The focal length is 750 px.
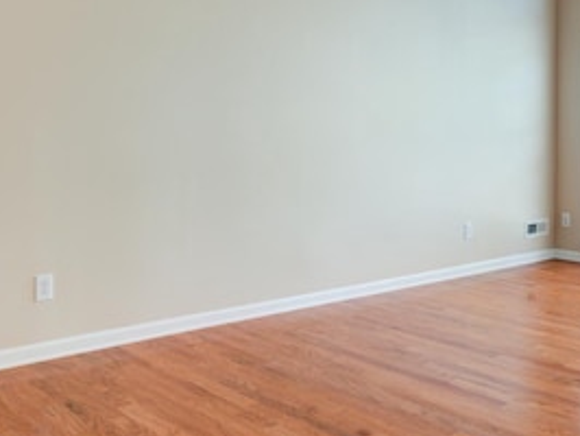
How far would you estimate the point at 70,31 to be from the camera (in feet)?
12.3

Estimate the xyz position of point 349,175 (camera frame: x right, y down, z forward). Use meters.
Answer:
(0.41, -0.29, 5.00)

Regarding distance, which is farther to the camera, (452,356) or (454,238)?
(454,238)

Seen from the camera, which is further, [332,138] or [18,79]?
[332,138]

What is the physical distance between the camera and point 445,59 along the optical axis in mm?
5475

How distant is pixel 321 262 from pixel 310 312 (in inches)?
14.1

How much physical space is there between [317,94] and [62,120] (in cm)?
165

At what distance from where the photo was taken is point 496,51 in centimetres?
584

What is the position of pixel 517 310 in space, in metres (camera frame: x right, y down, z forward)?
(1.44, 0.57, 4.74)

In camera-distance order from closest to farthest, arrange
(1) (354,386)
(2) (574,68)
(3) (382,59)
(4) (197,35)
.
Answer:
(1) (354,386), (4) (197,35), (3) (382,59), (2) (574,68)

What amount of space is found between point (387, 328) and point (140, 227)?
58.9 inches

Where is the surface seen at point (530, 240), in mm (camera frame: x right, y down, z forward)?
(2088, 188, 6416)

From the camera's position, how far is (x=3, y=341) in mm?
3785

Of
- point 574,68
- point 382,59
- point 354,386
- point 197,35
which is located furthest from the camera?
point 574,68

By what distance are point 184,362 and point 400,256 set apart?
2.09m

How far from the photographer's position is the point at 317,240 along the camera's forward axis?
4913 mm

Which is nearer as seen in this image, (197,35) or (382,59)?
(197,35)

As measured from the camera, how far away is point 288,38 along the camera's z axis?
4571 millimetres

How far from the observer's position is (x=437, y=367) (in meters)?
3.69

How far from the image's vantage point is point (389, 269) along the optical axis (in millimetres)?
5350

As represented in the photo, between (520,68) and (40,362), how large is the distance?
14.1 ft

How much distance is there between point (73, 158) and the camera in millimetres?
3854

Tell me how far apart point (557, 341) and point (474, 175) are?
1989 mm
